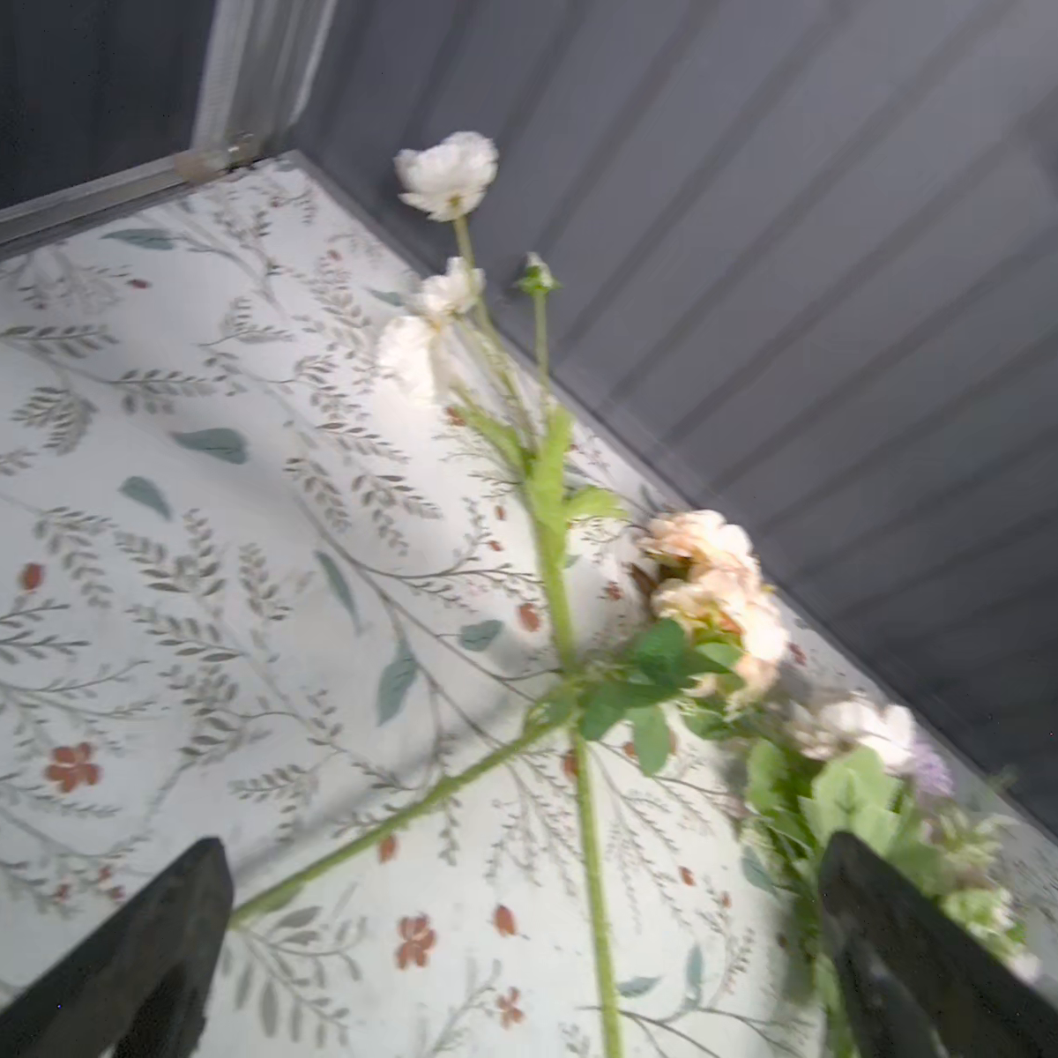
**Question:** If you stood where the camera is, facing the same way, which way, right or left, would you turn your head to look straight at the bouquet at <841, 769>?
**Answer:** Right.

**Question:** If the bouquet at <841, 769> is dragged toward the white-bloomed flower at <447, 174>, which side of the bouquet at <841, 769> leads, right or left?
**Answer:** Left.

